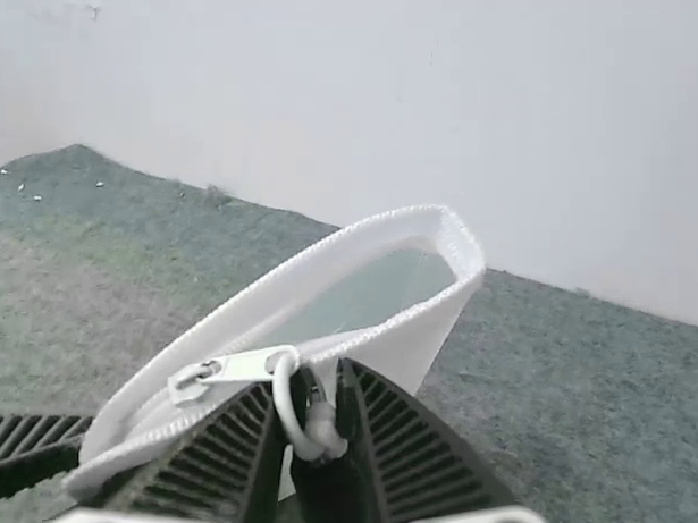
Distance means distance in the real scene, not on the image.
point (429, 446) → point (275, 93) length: 0.509 meters
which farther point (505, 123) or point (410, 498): point (505, 123)
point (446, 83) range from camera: 0.446 meters
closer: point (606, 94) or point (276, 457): point (276, 457)
